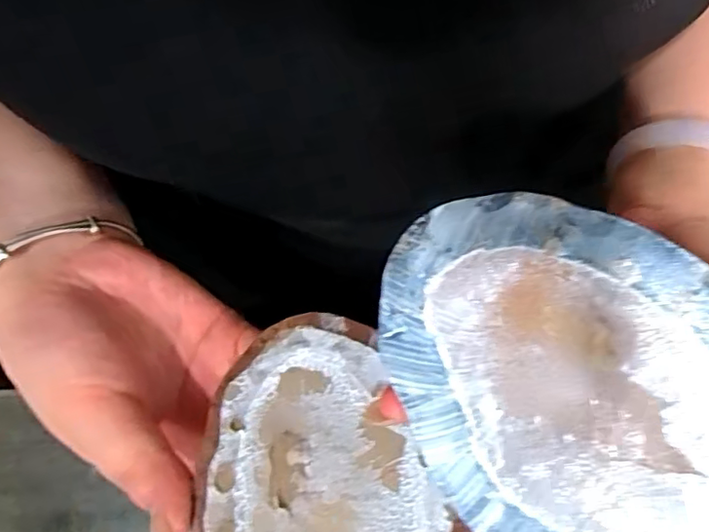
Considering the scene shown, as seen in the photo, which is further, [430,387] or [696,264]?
[430,387]

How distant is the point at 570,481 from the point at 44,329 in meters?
0.200

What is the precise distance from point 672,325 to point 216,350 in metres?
0.185

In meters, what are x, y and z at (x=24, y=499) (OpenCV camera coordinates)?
(-0.170, 0.125, 0.340)

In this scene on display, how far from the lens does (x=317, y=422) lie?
8.16 inches

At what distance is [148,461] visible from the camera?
0.696 feet

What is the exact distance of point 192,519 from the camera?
204mm

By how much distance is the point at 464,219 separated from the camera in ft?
0.518

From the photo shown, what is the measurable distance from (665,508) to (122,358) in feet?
0.643

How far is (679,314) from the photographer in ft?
0.423

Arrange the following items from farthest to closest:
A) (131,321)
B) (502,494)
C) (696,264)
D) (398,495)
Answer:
1. (131,321)
2. (398,495)
3. (502,494)
4. (696,264)

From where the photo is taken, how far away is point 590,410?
0.139 m

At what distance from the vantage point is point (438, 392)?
0.161 meters

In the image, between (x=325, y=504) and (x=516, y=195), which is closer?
(x=516, y=195)

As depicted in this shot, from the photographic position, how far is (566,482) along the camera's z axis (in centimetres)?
14.3

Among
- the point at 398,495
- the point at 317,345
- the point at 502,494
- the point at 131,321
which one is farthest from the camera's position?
the point at 131,321

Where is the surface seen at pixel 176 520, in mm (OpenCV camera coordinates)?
(-56, 84, 201)

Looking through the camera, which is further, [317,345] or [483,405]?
[317,345]

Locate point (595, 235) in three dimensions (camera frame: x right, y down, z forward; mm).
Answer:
(63, -8, 139)

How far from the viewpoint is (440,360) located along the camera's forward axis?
0.160 m

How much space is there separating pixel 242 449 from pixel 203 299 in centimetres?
8.0
